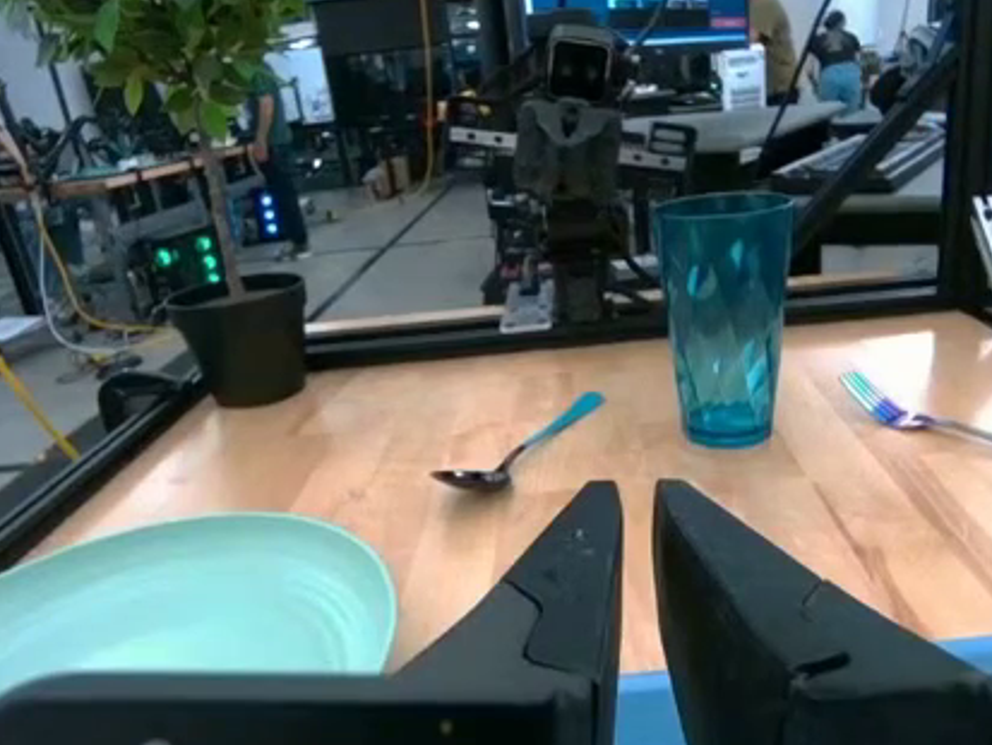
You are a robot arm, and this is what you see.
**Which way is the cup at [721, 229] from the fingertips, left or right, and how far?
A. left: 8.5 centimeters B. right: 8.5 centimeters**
B.

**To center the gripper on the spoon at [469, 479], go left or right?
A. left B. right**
A.

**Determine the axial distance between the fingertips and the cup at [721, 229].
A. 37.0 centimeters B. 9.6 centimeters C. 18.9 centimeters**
A.

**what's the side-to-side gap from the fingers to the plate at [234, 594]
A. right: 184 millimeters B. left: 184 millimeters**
B.

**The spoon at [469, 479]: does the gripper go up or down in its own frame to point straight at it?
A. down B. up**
A.

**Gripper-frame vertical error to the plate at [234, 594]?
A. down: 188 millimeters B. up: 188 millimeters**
A.

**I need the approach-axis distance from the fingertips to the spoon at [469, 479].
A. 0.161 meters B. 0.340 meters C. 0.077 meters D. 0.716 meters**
B.

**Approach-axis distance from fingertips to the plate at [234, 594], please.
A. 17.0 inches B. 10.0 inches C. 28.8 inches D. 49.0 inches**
B.

